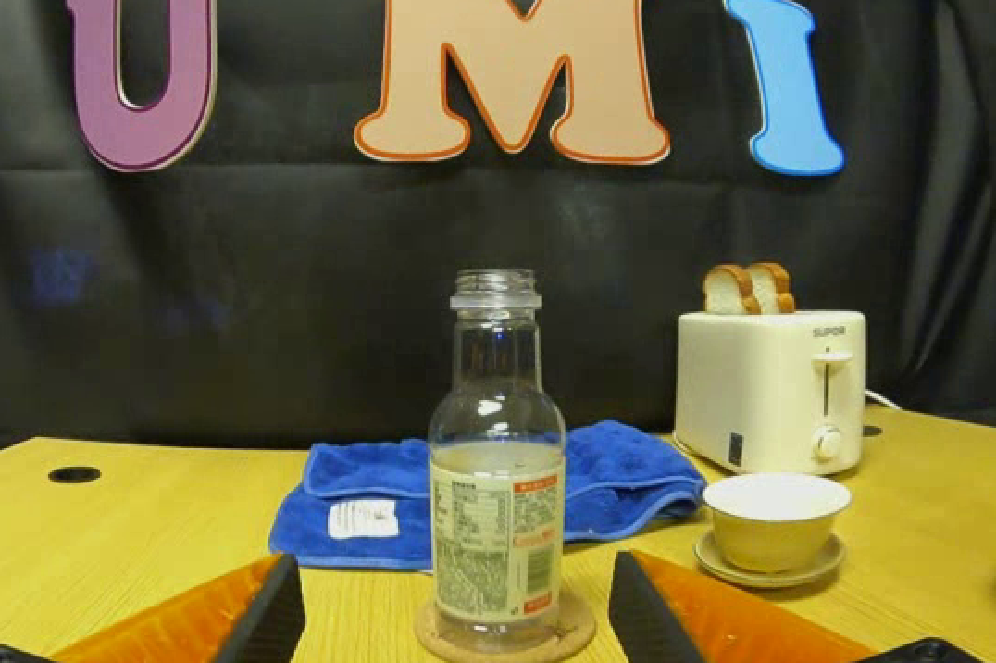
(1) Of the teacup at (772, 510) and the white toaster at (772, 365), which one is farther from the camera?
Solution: the white toaster
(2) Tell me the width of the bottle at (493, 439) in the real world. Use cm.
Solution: about 6 cm
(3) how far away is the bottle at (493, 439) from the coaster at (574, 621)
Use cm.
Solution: about 14 cm
